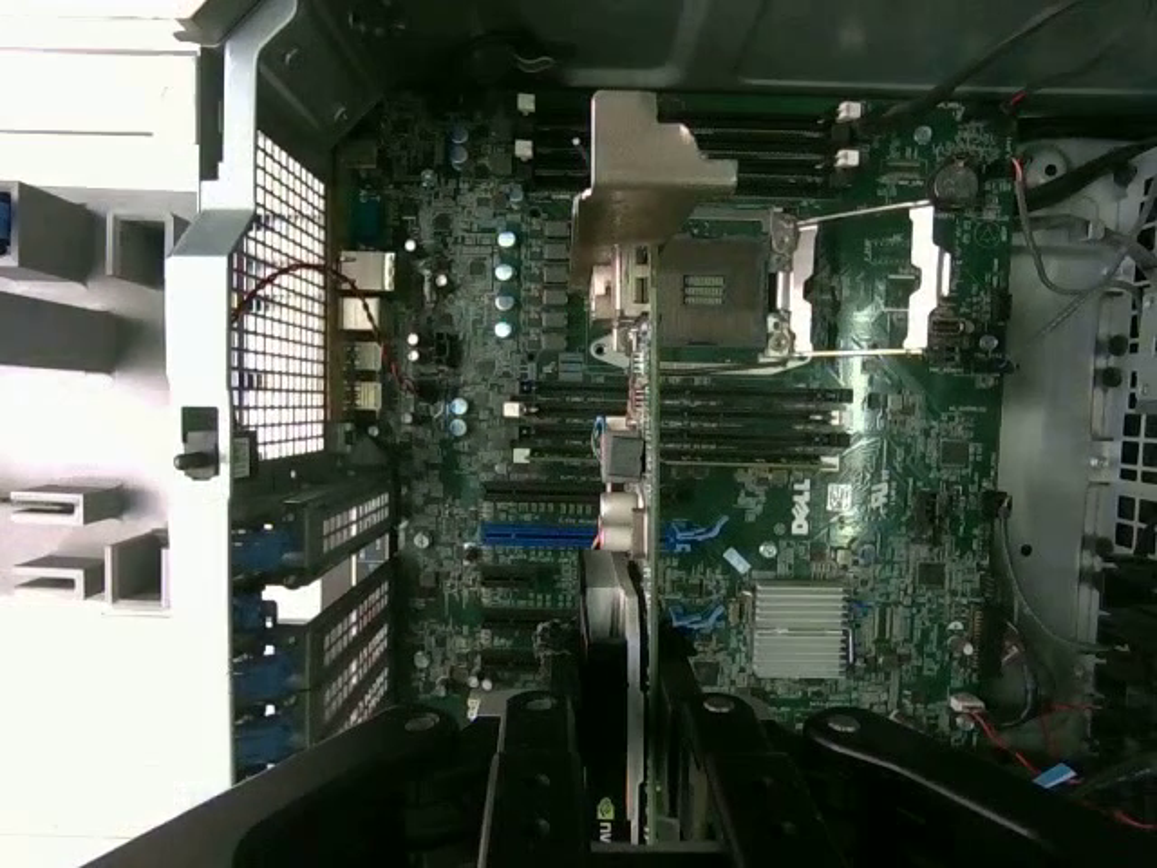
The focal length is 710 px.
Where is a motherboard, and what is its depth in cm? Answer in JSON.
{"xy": [825, 306], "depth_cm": 32.9}
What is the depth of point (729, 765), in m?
0.089
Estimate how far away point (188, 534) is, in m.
0.190
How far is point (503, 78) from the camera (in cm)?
31.7
